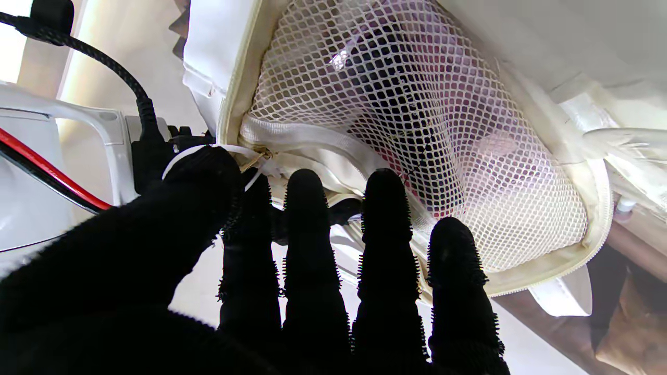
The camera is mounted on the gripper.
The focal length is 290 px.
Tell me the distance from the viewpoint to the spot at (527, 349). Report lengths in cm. Looking through the camera, the spot at (527, 349) is about 48.8 centimeters away.
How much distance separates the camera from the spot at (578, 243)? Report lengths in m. The spot at (578, 243) sits 0.160 meters from the camera.
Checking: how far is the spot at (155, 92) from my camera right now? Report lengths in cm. From where the picture was taken, the spot at (155, 92) is about 72.7 centimeters away.
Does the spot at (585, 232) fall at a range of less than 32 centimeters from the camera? Yes
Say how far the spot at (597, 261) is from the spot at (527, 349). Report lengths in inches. The straight-line distance between the spot at (597, 261) and the spot at (527, 349) is 7.4 inches.
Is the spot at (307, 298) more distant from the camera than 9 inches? No
